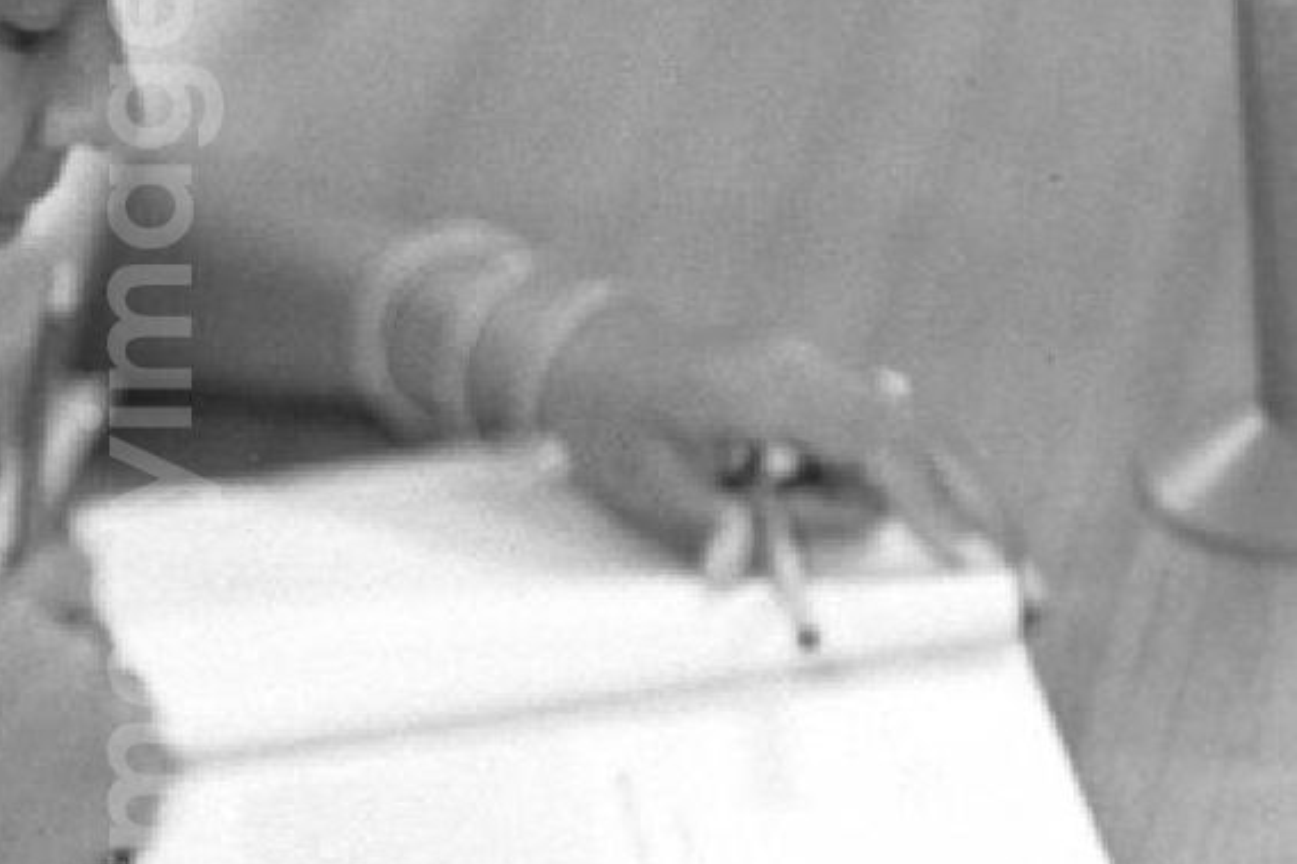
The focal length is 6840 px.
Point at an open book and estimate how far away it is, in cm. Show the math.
Pixel: (559, 789)
Edge pixels: (181, 760), (1088, 819)
Span in the image = √((1088 − 181)² + (819 − 760)²) = 909 px
True span ≈ 20.0 cm
Depth = focal length × true span ÷ span in the image = 6840 × 20.0 ÷ 909 = 150.5 cm
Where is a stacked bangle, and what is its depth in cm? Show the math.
Pixel: (450, 327)
Edge pixels: (354, 377), (602, 281)
Span in the image = √((602 − 354)² + (377 − 281)²) = 266 px
True span ≈ 6.7 cm
Depth = focal length × true span ÷ span in the image = 6840 × 6.7 ÷ 266 = 172.3 cm
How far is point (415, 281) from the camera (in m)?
1.713
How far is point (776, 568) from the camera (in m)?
1.562
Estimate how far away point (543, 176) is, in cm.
181.6
